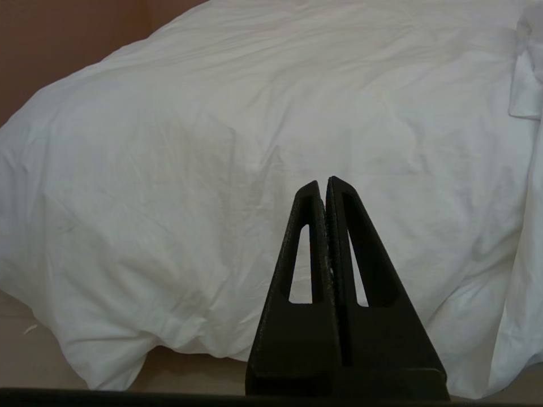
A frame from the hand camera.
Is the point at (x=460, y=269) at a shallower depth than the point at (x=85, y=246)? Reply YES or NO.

YES.

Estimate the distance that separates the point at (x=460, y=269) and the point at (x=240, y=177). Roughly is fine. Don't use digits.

Thirty centimetres.

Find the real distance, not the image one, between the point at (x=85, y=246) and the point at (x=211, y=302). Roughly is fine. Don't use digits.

Nineteen centimetres.

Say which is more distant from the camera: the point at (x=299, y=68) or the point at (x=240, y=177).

The point at (x=299, y=68).

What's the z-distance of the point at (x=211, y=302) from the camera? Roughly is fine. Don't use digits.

Fifty-one centimetres.

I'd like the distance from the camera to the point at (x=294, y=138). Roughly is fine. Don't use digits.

Forty-eight centimetres.

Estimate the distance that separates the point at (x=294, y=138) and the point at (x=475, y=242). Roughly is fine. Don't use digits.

Twenty-six centimetres.

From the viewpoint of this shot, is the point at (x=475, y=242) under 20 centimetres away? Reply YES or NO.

NO.

